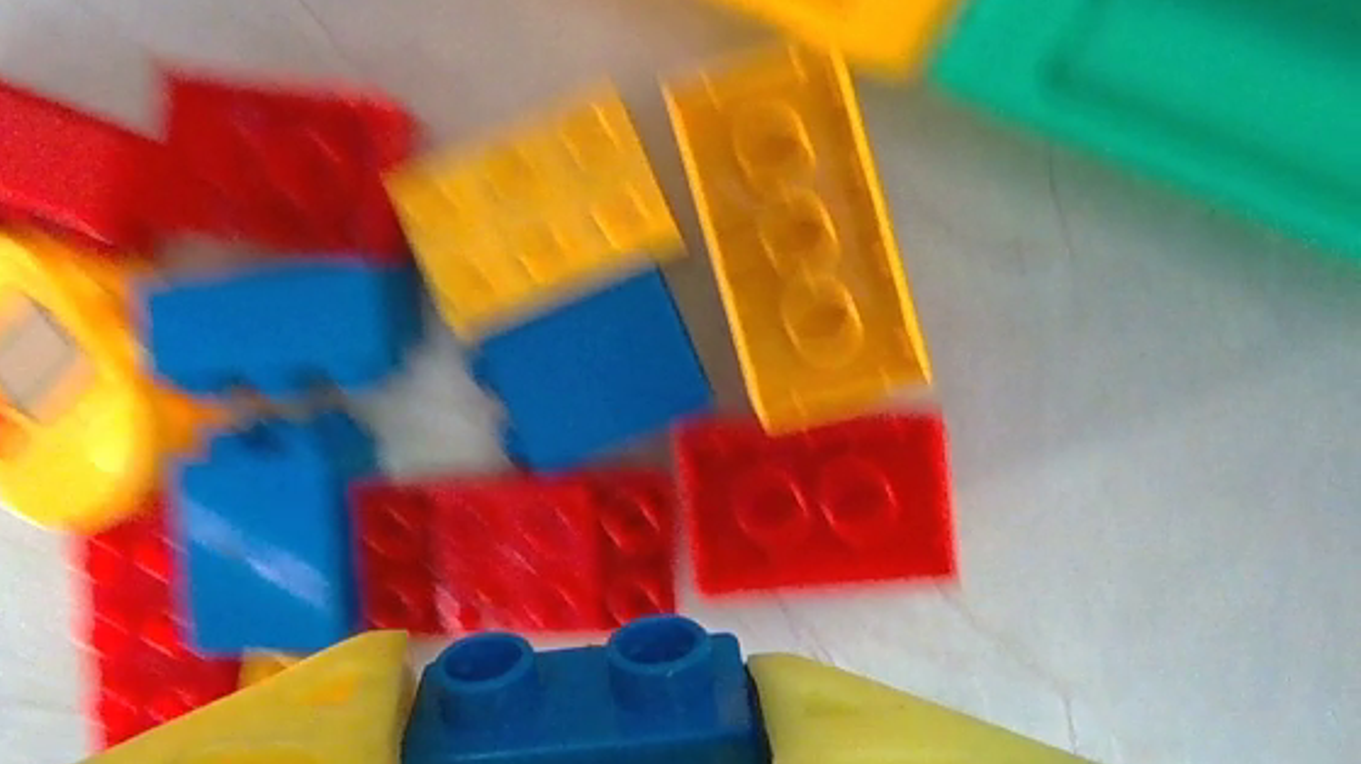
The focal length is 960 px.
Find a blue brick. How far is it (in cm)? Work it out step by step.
Location: (600, 371)
Edges: (507, 412), (686, 335)
Span in pixels = √((686 − 507)² + (412 − 335)²) = 195 px
Physical span ≈ 3.8 cm
Depth = focal length × physical span / span in pixels = 960 × 3.8 / 195 = 18.7 cm
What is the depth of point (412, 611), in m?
0.191
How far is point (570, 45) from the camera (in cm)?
19.7
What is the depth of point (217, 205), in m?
0.188
